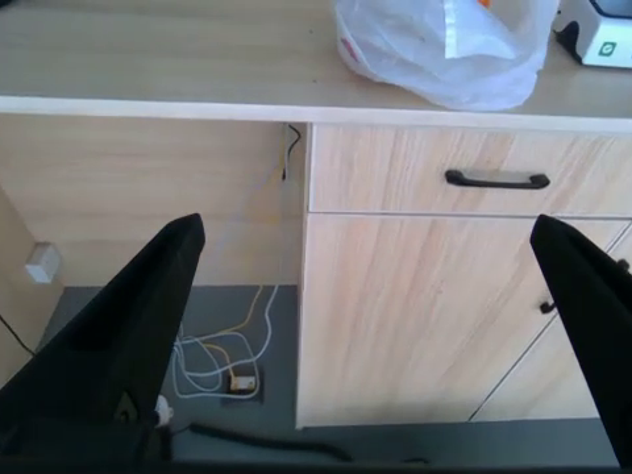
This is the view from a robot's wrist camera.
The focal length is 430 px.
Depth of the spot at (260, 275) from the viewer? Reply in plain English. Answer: Somewhere near 1375 millimeters.
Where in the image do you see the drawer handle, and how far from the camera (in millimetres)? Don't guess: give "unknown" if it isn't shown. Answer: (495, 179), 521 millimeters
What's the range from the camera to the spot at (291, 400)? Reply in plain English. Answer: It's roughly 1185 millimeters from the lens.
